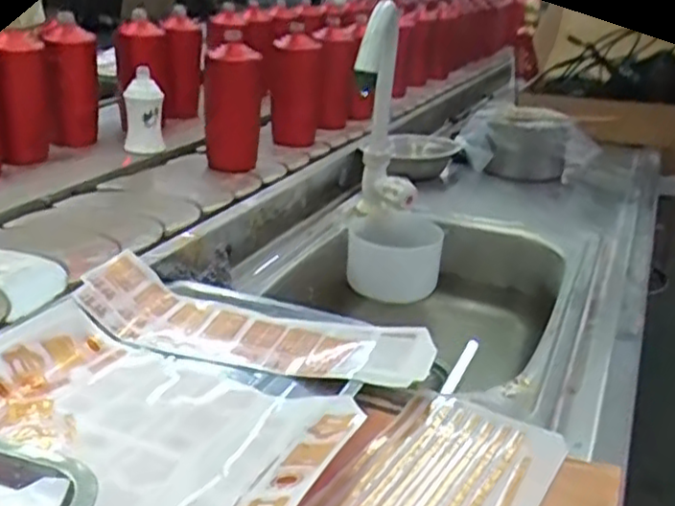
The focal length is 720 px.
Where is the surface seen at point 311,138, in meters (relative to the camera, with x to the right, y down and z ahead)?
(-0.044, -0.190, 1.199)

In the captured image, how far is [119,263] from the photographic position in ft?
2.237

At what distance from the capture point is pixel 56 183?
930 millimetres

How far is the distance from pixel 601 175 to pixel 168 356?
0.847 m

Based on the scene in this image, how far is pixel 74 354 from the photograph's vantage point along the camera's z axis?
1.969 feet

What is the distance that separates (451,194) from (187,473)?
774 mm

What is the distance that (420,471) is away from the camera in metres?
0.492

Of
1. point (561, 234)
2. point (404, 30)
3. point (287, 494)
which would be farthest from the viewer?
point (404, 30)

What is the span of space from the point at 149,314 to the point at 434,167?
1.911 ft

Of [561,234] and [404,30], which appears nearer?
[561,234]

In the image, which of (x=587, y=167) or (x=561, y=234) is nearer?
(x=561, y=234)

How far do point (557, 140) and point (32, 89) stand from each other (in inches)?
30.85

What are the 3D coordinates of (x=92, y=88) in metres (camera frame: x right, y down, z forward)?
(-0.368, -0.247, 1.086)

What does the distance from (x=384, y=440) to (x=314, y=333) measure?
0.468 ft

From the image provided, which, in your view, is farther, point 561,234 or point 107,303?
point 561,234

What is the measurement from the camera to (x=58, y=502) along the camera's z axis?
1.242ft

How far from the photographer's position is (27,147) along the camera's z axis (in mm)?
1021

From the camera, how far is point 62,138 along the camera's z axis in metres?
1.074

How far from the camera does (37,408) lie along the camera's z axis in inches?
21.52

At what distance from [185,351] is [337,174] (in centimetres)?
50.4

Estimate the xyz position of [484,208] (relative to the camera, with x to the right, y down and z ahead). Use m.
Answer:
(0.227, -0.069, 1.115)

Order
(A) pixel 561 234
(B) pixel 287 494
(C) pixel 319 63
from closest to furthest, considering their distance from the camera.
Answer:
1. (B) pixel 287 494
2. (A) pixel 561 234
3. (C) pixel 319 63

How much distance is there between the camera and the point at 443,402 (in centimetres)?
55.3
